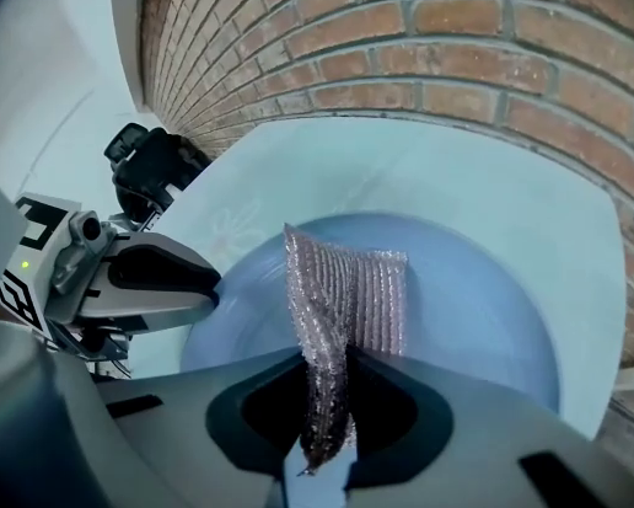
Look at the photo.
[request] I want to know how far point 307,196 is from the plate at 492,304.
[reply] 0.204 m
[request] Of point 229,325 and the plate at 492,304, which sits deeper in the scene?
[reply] point 229,325
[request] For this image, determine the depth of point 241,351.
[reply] 0.138 m
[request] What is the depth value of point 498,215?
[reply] 0.117 m
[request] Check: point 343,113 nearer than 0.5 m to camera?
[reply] yes
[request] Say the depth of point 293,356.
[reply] 0.082 m
